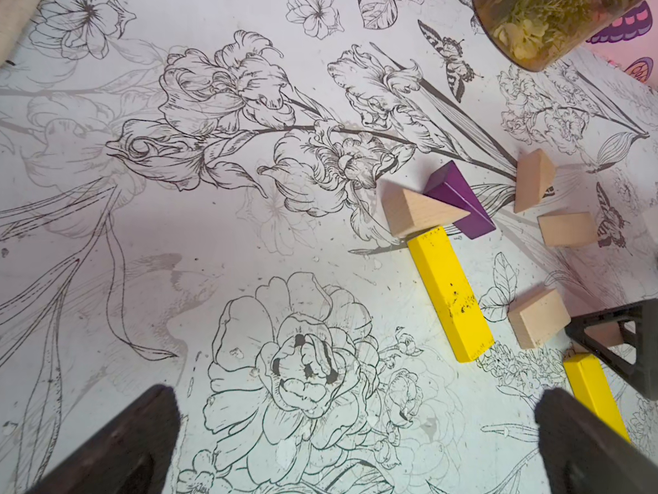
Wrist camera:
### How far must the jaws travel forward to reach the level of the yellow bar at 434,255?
Approx. 16.8 centimeters.

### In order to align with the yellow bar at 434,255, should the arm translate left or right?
Right.

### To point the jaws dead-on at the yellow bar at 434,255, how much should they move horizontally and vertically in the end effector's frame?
Right 5.6 centimeters / down 7.4 centimeters.

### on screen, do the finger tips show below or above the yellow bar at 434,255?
Below.

